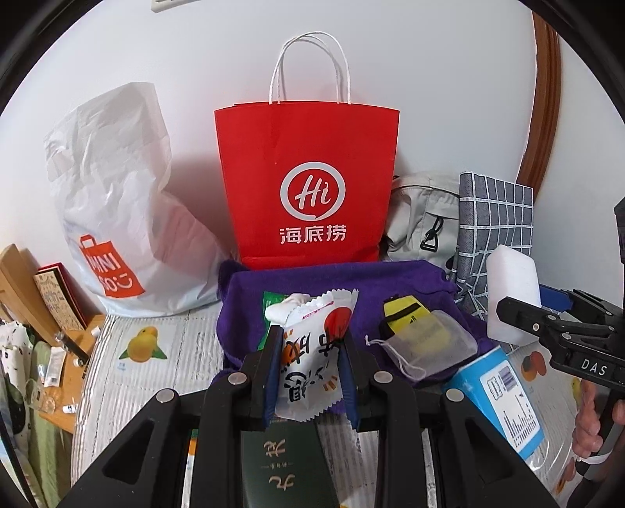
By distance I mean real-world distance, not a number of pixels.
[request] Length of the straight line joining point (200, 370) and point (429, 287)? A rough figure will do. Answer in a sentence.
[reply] From point (200, 370) to point (429, 287) it is 36 cm.
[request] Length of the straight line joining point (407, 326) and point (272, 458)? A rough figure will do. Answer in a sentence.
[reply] From point (407, 326) to point (272, 458) it is 23 cm.
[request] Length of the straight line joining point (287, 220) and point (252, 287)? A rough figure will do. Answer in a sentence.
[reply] From point (287, 220) to point (252, 287) it is 11 cm.
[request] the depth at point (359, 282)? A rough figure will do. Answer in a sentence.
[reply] The camera is separated from point (359, 282) by 38 cm.
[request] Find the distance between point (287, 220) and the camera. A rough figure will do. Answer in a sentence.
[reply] In camera coordinates, point (287, 220) has a depth of 32 cm.
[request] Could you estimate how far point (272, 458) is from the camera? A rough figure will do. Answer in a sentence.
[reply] In this image, the depth of point (272, 458) is roughly 15 cm.
